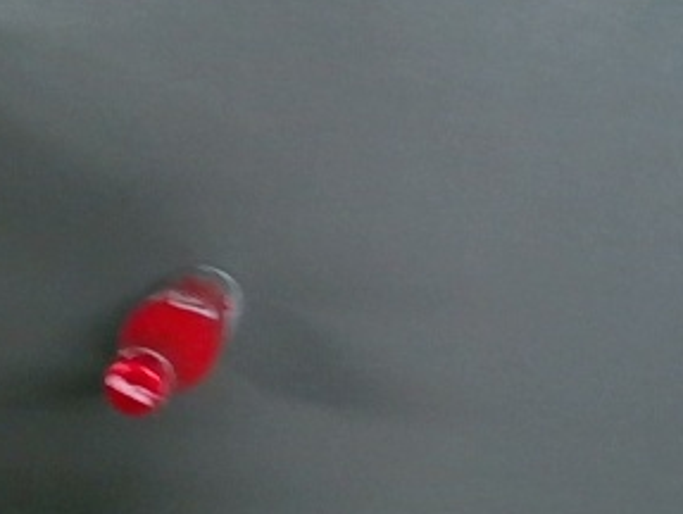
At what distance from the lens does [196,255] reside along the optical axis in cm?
60.5

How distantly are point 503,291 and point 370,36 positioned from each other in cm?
18.7

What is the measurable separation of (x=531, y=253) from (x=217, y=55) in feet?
0.791

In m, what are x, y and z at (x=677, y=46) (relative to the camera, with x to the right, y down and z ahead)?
(0.211, -0.133, 0.584)

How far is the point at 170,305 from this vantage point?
1.664ft

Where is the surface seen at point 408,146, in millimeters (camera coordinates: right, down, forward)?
(43, -71, 594)

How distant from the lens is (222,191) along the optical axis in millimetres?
601

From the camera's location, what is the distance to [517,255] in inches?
23.91

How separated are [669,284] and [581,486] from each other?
5.99 inches

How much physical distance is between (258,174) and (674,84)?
10.71 inches

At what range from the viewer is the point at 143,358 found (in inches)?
17.53

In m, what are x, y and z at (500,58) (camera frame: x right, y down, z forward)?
(0.101, -0.126, 0.585)

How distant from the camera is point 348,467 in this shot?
631 millimetres

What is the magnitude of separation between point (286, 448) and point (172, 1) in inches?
12.03

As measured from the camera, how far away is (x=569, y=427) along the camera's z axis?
0.628m

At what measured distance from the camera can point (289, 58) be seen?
1.928 feet

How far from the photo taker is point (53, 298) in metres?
0.610

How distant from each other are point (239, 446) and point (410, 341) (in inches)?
5.43
